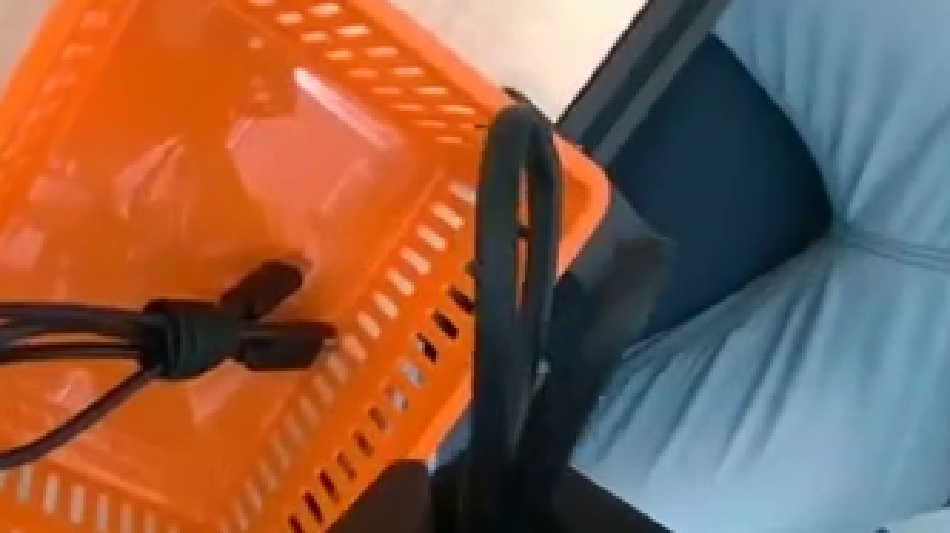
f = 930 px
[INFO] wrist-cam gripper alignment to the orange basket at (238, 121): 0.051 m left, 0.031 m up
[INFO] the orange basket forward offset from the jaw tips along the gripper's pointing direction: 0.136 m
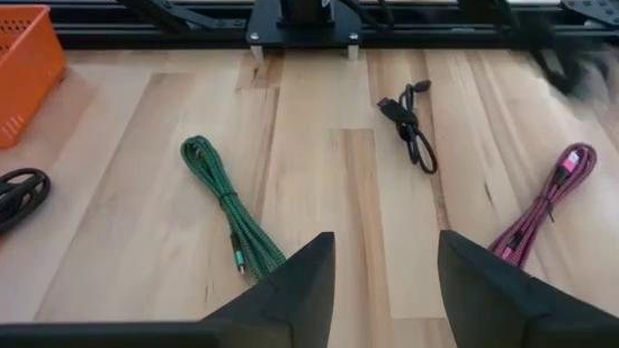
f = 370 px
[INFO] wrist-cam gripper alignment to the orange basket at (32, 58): 0.312 m left, 0.047 m up
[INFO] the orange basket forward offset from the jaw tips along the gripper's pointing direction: 0.260 m
